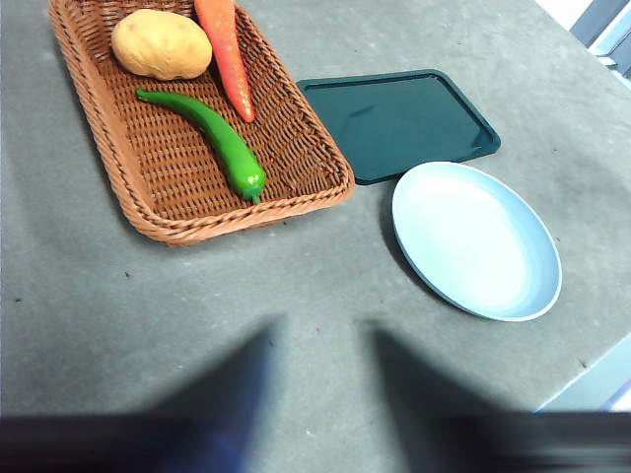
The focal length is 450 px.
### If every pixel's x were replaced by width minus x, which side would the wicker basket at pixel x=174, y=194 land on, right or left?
right

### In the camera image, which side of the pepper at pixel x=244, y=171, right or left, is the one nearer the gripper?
right

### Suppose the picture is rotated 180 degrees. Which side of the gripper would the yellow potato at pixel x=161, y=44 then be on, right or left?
right

